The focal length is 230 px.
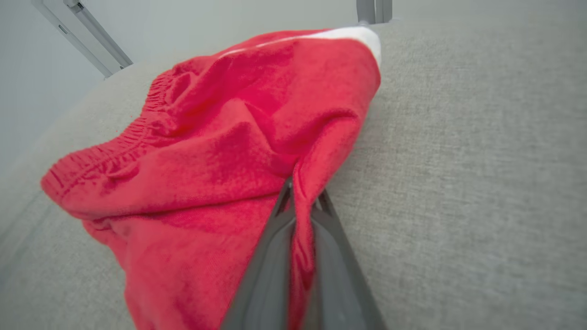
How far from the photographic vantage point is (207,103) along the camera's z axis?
14.5 centimetres

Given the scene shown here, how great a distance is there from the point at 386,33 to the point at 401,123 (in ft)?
0.465

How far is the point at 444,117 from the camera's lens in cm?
13.3

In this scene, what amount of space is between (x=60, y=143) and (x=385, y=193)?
1.298ft

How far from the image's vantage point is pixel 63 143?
0.282m

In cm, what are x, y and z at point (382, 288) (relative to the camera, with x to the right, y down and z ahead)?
(3.6, 5.0, 9.0)

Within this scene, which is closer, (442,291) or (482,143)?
(442,291)

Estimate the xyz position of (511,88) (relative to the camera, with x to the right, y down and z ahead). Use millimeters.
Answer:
(135, -48, 135)

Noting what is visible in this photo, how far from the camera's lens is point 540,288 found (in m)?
0.076

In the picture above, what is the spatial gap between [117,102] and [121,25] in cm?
71.5

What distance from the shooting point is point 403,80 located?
0.544 ft

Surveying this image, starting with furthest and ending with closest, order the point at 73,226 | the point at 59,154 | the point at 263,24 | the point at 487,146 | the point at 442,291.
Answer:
1. the point at 263,24
2. the point at 59,154
3. the point at 73,226
4. the point at 487,146
5. the point at 442,291

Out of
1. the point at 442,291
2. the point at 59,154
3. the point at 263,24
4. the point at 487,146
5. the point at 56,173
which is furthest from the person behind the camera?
the point at 263,24

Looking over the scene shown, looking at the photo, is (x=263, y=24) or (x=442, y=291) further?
(x=263, y=24)

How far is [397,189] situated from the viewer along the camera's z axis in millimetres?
113

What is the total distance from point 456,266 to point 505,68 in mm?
147

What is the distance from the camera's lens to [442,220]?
0.099 meters

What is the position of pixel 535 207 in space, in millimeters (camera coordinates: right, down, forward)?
(103, 18, 91)

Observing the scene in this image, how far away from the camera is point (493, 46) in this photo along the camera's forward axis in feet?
0.551

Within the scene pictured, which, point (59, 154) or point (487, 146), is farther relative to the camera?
point (59, 154)

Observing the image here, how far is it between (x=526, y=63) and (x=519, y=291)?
0.510 ft

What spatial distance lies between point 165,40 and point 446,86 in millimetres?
901

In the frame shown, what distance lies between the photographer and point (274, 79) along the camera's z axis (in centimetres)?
12.6
